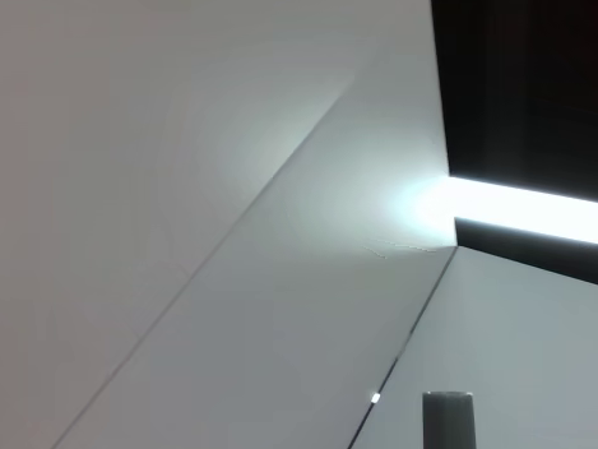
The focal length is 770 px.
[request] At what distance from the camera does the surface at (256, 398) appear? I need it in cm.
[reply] roughly 73.5 cm
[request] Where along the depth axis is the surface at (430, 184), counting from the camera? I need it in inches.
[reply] roughly 41.3 in
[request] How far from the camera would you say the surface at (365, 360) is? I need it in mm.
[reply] roughly 954 mm
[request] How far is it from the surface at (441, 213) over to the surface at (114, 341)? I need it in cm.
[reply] roughly 66.2 cm
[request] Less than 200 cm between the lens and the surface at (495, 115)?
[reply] no
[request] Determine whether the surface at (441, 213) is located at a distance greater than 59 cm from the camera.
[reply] yes
